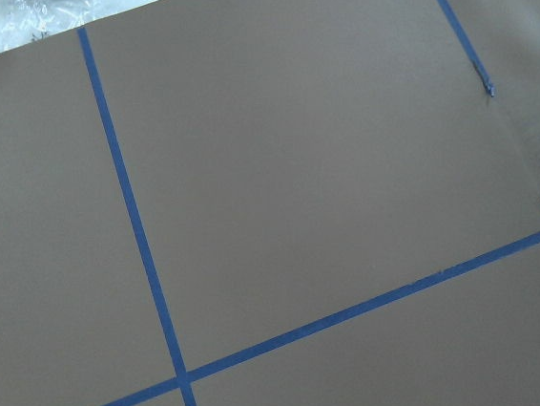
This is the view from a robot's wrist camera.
The camera is separated from the point at 13,74 by 50.0cm.
The camera is separated from the point at 430,224 by 44.4cm.
The camera is separated from the point at 274,383 by 41.2cm.
The camera is separated from the point at 78,106 by 48.8cm.
The camera is separated from the point at 51,51 by 50.6cm.
The camera is separated from the point at 245,12 by 51.0cm.
In the real scene, the point at 371,61 and the point at 78,106 are separated by 32.6cm, point to point.
